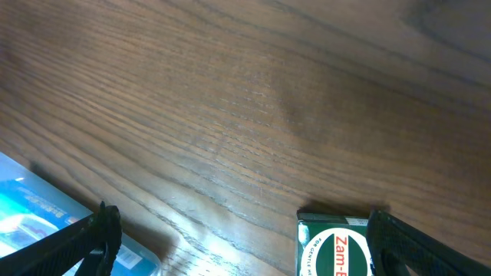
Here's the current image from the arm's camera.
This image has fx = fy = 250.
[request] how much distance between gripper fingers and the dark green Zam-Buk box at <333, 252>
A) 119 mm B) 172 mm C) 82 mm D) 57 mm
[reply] A
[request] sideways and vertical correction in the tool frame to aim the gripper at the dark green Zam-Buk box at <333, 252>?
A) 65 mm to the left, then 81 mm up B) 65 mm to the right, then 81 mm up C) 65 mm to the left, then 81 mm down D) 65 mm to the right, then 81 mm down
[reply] D
